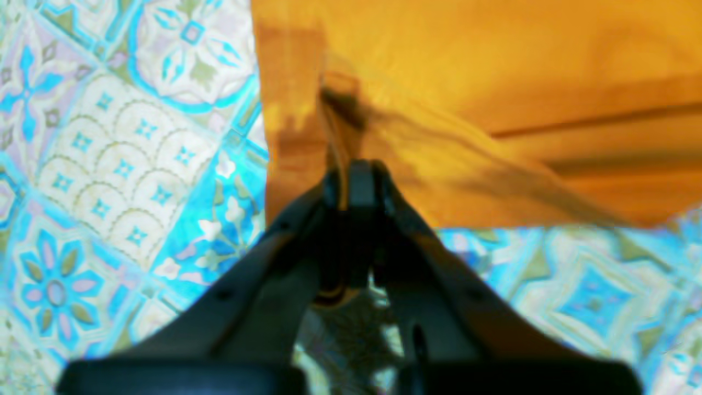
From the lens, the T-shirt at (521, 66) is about 15 cm away.
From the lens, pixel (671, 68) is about 14 cm away.
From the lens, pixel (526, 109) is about 15 cm away.
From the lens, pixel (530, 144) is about 14 cm away.
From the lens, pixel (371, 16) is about 16 cm away.
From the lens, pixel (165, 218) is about 18 cm away.
